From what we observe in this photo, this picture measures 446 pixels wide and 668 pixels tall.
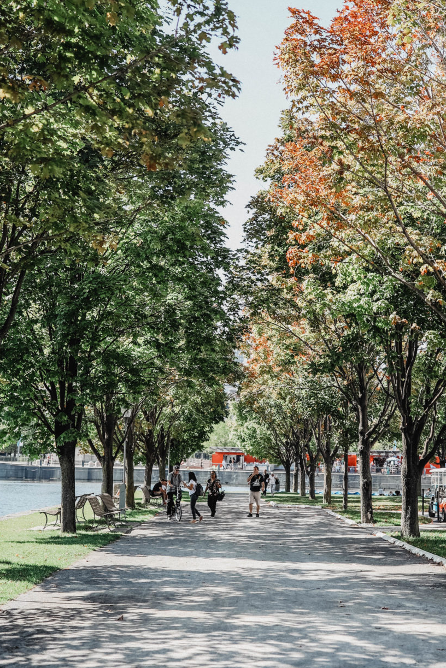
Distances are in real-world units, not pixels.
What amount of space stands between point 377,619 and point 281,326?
21408 millimetres

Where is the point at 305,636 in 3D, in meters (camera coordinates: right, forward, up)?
(0.90, 9.71, -3.27)

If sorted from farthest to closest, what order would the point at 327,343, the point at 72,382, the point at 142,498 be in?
the point at 142,498 > the point at 327,343 > the point at 72,382

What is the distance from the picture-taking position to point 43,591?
13.1 meters

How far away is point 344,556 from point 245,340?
24.4 meters

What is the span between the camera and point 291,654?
347 inches

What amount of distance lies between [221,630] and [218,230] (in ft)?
46.8

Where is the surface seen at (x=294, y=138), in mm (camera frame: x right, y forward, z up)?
(1702, 21101, 4629)

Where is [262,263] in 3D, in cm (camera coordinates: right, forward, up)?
(117, 2670, 211)

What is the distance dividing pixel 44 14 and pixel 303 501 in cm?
4980

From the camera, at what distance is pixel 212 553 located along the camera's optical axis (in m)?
19.6

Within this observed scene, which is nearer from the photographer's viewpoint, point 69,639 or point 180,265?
point 69,639

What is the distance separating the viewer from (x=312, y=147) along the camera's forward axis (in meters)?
18.1

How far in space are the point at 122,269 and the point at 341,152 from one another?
644 centimetres

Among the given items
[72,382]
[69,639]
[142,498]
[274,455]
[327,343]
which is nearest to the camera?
[69,639]

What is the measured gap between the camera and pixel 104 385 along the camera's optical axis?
899 inches

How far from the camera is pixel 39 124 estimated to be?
10.2 meters

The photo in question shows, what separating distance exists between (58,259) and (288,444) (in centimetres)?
5029

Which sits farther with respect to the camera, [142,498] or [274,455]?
[274,455]

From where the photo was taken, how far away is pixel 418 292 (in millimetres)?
17514

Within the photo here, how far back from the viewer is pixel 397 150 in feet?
51.4

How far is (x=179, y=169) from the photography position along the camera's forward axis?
15.3m

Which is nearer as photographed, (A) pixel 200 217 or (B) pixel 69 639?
(B) pixel 69 639
